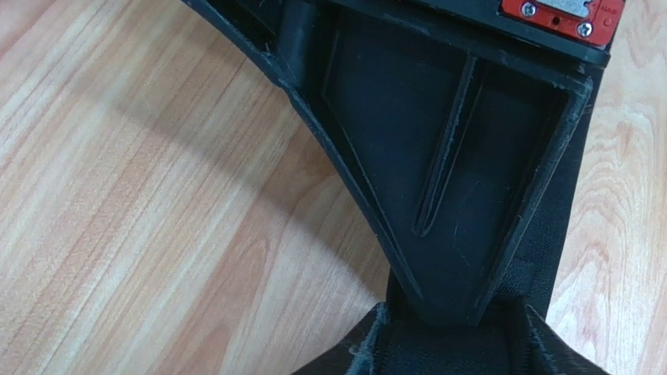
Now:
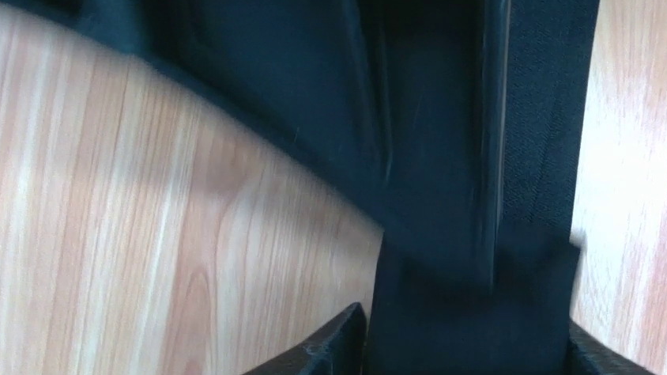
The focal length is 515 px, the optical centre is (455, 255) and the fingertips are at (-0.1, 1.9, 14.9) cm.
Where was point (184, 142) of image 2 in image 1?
[270, 146]
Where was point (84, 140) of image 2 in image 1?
[170, 108]
